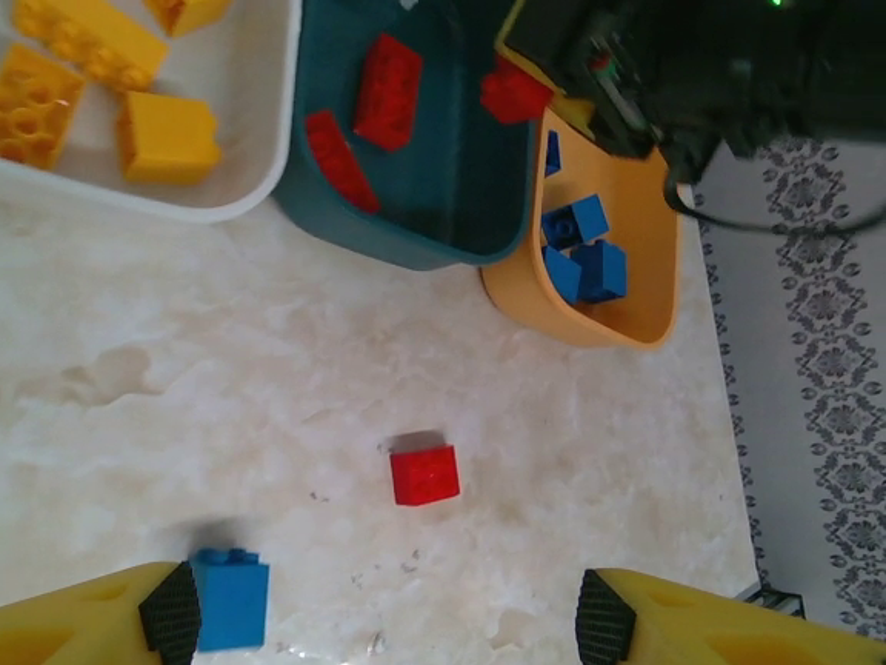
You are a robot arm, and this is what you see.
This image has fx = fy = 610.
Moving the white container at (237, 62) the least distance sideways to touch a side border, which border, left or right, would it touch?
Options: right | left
left
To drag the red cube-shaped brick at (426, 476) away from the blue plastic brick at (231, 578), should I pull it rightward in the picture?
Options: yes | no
yes
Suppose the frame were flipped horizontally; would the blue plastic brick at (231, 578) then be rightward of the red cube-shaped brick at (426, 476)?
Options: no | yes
yes
